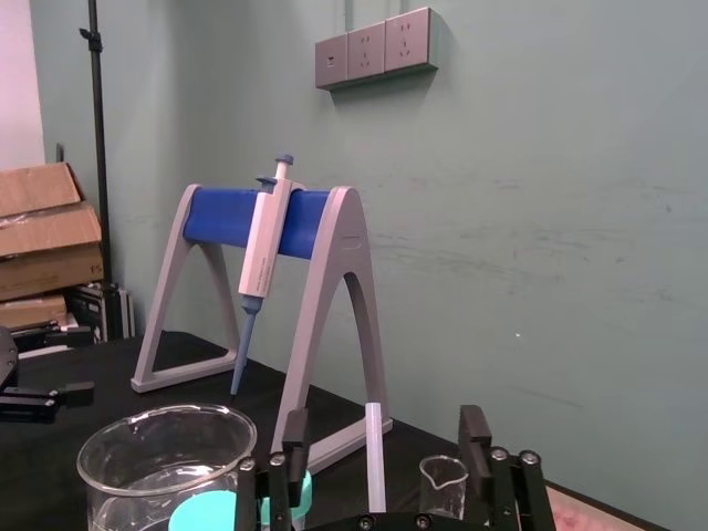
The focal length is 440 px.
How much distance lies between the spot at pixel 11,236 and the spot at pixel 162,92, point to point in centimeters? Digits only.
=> 74.4
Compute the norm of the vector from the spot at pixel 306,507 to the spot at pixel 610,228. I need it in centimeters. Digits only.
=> 55.7
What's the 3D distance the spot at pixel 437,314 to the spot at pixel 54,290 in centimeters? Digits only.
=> 157.1
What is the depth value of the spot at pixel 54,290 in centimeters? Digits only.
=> 165.4
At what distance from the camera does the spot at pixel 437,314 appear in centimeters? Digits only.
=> 78.0
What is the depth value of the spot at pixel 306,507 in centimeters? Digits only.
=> 20.9
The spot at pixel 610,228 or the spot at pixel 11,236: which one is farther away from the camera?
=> spot at pixel 11,236
